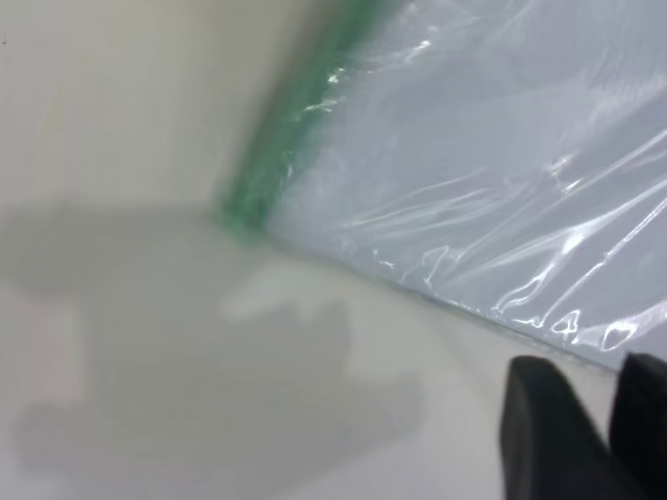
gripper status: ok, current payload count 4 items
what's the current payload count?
4 items
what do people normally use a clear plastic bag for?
holding or storing things
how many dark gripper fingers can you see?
two
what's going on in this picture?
a shiny clear plastic item with a green edge is lying on a pale surface, with dark gripper fingers at the bottom right and a shadow on the left.
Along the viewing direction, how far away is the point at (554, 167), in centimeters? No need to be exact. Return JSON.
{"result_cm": 28}
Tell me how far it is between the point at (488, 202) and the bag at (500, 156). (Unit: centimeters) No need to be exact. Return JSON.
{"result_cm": 2}
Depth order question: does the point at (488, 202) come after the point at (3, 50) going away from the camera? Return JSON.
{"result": true}
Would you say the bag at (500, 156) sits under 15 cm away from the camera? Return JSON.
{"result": false}
